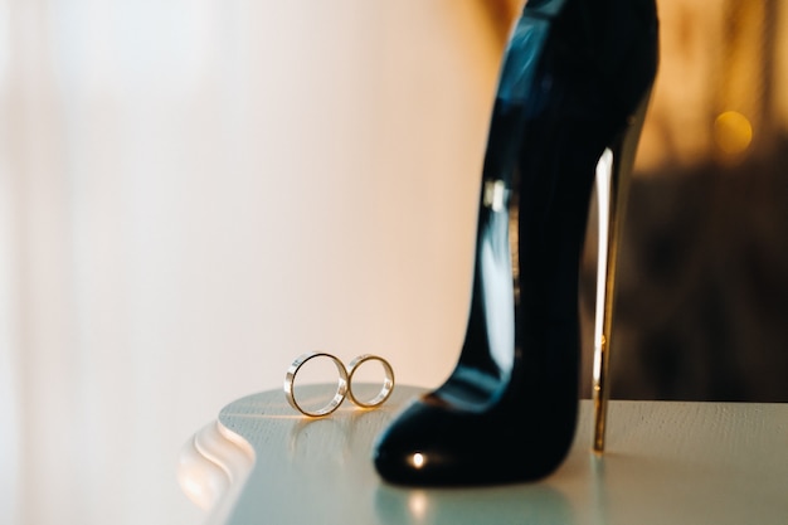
<question>the plain gold ring at pixel (339, 384), width
In inches, please.</question>
<answer>Approx. 0.8 in</answer>
<question>What would the gold metal heel at pixel (608, 257) measure tip to tip in inches?</question>
<answer>Approx. 4.3 in</answer>
